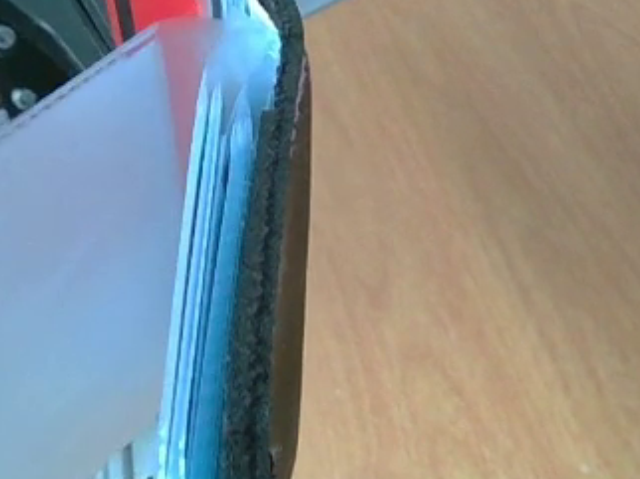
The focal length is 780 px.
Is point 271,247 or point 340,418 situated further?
point 340,418

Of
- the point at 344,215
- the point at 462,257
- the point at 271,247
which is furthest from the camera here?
the point at 344,215

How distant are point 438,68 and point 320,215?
0.481 ft

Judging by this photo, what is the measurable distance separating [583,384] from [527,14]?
0.30 m

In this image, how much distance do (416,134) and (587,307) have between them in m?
0.18

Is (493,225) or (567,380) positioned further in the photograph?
(493,225)

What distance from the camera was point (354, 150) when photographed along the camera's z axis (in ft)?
1.90

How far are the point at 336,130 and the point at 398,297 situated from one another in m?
0.16

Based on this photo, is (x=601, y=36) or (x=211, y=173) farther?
(x=601, y=36)

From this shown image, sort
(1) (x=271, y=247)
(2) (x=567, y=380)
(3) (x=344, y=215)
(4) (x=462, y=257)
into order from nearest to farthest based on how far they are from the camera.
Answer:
(1) (x=271, y=247) → (2) (x=567, y=380) → (4) (x=462, y=257) → (3) (x=344, y=215)

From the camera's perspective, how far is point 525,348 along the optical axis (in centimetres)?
44.1

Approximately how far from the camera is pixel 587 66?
1.794ft

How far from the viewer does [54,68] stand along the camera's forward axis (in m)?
0.22

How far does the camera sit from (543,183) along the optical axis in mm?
503

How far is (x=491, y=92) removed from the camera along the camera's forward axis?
0.56 metres

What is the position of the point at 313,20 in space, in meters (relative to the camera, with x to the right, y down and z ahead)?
(-0.007, -0.192, 0.694)

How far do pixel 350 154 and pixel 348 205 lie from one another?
4.8 cm

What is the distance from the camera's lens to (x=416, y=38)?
0.63 meters

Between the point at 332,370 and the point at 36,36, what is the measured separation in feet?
1.06

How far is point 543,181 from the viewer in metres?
0.50

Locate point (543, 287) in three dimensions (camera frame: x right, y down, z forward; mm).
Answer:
(123, 27, 460)

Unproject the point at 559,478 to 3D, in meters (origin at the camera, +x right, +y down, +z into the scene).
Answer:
(0.114, 0.115, 0.395)

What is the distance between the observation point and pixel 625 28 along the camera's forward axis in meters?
0.55
